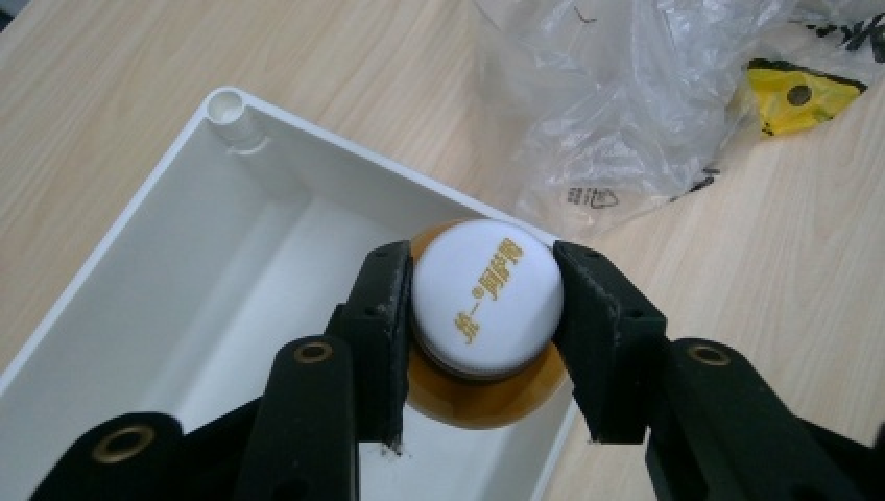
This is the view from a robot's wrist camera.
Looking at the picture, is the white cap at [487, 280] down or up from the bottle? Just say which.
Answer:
Up.
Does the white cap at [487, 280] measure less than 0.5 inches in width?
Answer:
Nope.
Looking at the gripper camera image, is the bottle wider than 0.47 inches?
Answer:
Yep.
